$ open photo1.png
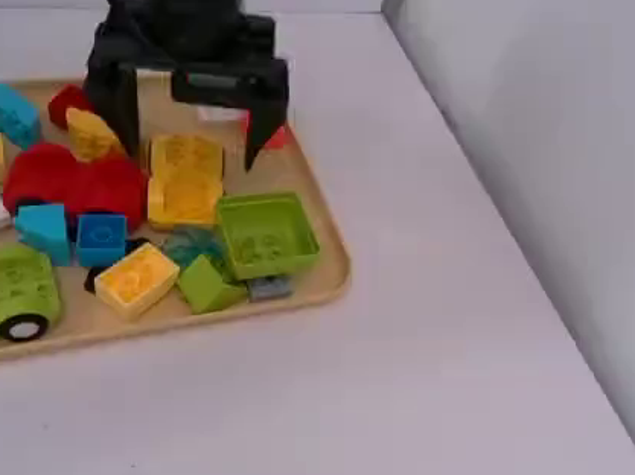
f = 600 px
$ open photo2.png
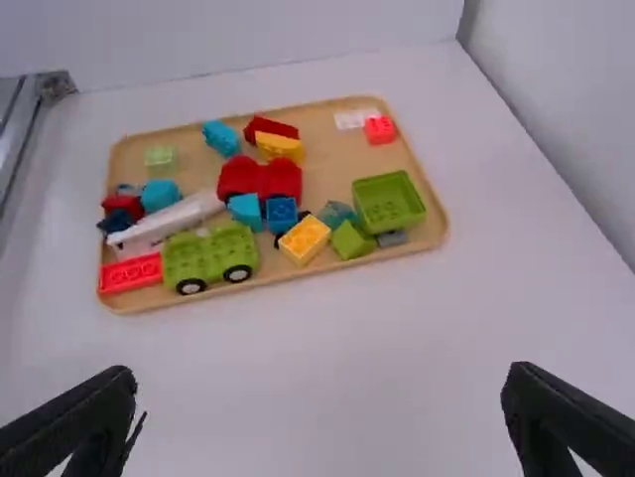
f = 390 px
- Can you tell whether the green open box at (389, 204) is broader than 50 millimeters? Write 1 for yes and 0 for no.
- 1
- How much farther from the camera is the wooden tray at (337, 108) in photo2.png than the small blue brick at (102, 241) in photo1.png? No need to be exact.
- 141 millimeters
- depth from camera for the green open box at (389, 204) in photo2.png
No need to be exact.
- 428 millimeters
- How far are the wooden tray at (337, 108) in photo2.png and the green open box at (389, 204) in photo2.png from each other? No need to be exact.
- 205 millimeters
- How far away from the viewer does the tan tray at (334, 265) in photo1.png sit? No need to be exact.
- 475 millimeters
